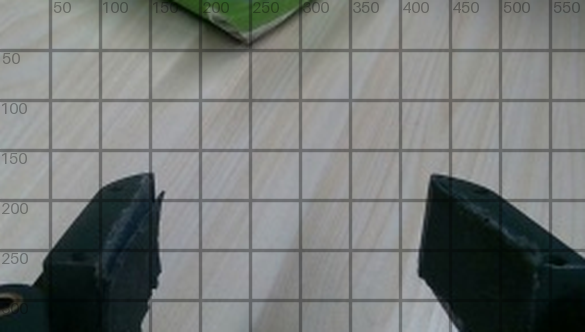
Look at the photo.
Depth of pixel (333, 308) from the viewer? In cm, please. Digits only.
16.2
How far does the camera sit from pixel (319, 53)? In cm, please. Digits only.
23.9
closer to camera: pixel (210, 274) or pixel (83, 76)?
pixel (210, 274)
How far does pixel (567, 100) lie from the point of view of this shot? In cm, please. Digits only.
24.4
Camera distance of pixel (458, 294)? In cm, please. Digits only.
9.2
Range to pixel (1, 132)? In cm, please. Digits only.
18.2
